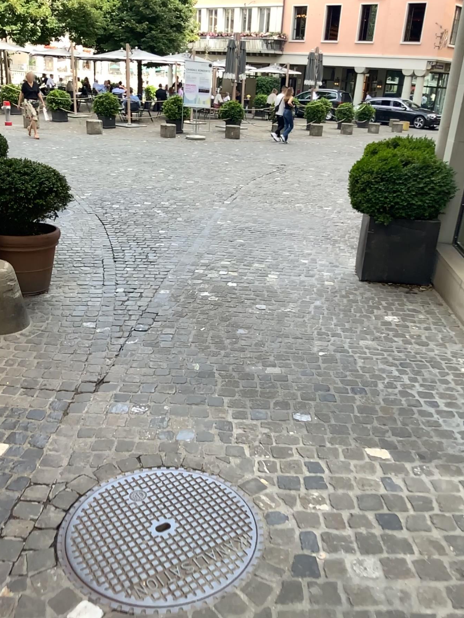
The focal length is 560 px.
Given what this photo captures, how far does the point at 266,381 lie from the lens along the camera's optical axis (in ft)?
10.3

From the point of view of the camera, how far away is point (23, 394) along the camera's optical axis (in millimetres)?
2850

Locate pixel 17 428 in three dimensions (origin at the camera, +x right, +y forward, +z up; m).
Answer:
(-0.99, 2.56, -0.55)

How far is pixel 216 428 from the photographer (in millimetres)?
2680

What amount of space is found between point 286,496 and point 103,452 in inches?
32.4

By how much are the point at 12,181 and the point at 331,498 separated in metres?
3.05

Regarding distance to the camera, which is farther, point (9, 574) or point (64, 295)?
point (64, 295)

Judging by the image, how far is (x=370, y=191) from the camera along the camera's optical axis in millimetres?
4787

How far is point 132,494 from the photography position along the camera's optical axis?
2.19 metres

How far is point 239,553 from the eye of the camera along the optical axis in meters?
1.93

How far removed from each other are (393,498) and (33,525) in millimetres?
1373

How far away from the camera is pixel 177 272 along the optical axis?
4.98 m

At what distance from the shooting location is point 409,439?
263cm

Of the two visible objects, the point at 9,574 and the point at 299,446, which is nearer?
the point at 9,574

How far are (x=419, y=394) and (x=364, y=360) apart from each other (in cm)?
46

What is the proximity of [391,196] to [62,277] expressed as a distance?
285 centimetres

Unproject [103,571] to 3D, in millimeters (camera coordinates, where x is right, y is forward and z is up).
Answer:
(-418, 1815, -860)

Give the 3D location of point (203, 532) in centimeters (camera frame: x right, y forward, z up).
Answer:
(-10, 201, -81)

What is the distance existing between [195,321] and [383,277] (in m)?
1.89

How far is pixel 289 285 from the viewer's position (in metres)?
4.79

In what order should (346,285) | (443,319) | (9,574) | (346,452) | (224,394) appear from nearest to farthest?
(9,574), (346,452), (224,394), (443,319), (346,285)

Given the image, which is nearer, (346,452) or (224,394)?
(346,452)

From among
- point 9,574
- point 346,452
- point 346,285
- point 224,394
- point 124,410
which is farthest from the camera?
point 346,285
